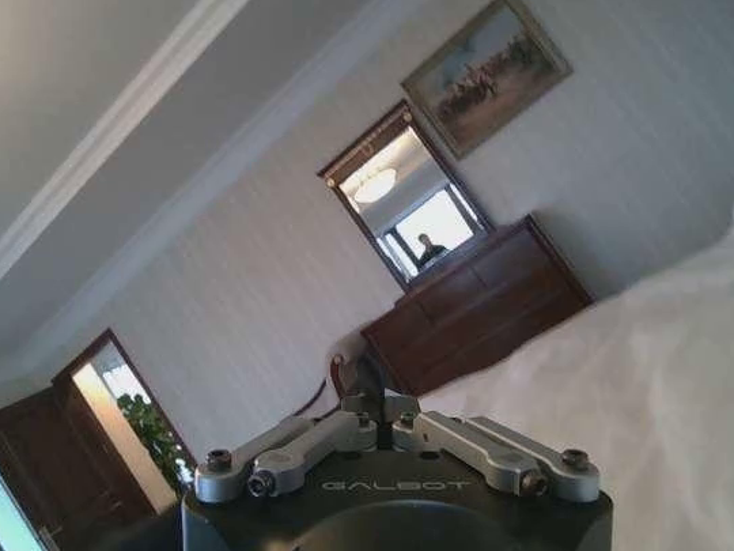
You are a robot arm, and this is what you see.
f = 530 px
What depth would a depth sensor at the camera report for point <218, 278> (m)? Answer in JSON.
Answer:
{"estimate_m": 4.00}
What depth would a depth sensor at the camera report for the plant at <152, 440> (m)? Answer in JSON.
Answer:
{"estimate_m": 5.07}
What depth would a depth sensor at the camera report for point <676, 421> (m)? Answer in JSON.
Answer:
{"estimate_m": 0.58}
